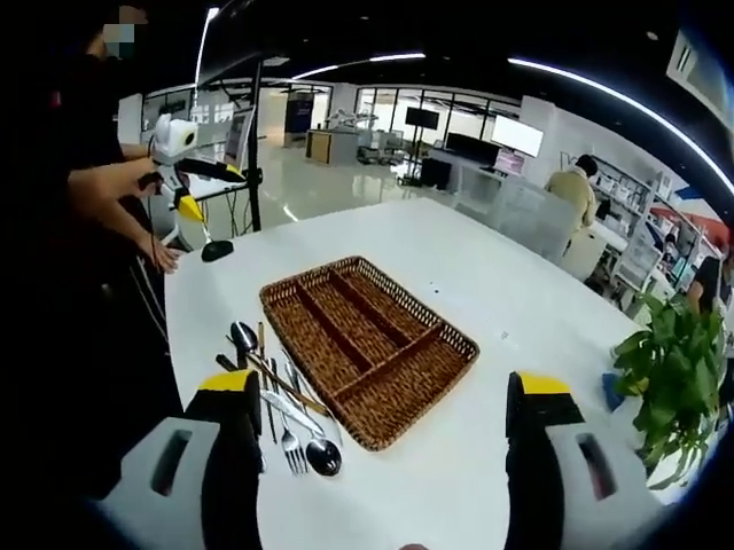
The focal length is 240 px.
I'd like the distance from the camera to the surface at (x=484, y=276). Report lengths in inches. approx. 26.6in
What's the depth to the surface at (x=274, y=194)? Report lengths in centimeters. approx. 327.2cm
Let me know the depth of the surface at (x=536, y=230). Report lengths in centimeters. approx. 99.7cm
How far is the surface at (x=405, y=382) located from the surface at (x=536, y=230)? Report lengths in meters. approx. 1.025m
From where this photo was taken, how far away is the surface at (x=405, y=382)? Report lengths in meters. approx. 0.367m
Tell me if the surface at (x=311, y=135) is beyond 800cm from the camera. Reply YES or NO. NO
